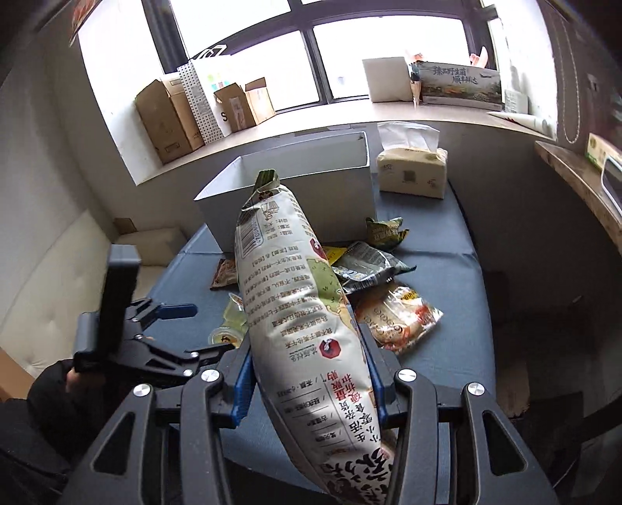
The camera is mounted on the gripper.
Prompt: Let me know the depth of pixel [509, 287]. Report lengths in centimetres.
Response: 59.4 centimetres

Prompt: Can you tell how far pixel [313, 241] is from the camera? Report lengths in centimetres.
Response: 11.1 centimetres

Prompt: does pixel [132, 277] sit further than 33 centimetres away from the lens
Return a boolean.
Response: false

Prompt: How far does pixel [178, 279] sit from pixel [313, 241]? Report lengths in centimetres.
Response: 40.4 centimetres

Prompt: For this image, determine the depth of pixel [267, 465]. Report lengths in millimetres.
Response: 171 millimetres

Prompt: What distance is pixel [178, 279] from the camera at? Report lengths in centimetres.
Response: 42.2 centimetres

